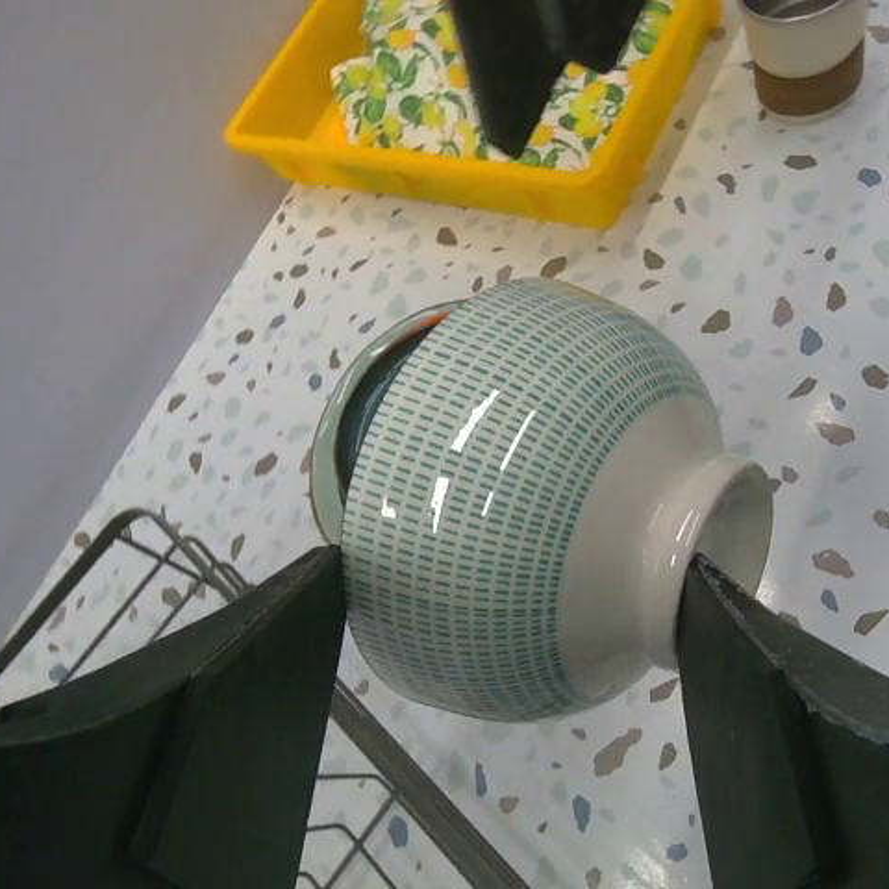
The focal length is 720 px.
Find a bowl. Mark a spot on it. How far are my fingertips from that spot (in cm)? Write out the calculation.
Where the fingertips would meet: at (510, 570), depth ≈ 14.8 cm
Bowl: at (525, 473), depth ≈ 13.2 cm
Ahead = object depth − fingertip depth = 13.2 − 14.8 = -1.6 cm
Right of the fingertips ≈ 0.3 cm
Down from the fingertips ≈ -2.0 cm
Straight-line distance = √(ahead² + right² + down²) = √((-1.6)² + 0.3² + (-2.0)²) = 2.6 cm
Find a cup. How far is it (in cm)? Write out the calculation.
Location: (804, 41)
Opposite edges: (752, 61), (862, 61)
Span in the image = 862 − 752 = 110 px
Physical span ≈ 6.7 cm
Depth = focal length × physical span / span in the image = 720 × 6.7 / 110 = 43.9 cm
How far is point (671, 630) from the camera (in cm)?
13.7
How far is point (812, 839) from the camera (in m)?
0.071
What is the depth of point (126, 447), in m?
0.588
